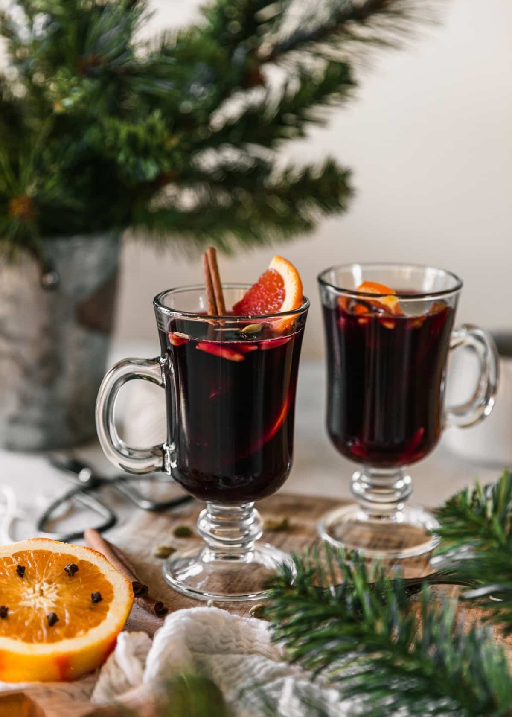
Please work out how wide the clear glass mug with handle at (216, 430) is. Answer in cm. About 8.9 cm.
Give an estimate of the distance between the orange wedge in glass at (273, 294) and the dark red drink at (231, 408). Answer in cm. It comes to 5.9 cm.
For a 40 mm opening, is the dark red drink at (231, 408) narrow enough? Nope
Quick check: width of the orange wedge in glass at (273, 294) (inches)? I'd estimate 1.2 in.
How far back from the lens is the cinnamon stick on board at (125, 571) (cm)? About 59.7 cm from the camera.
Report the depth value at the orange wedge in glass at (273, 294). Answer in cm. Approximately 59.1 cm.
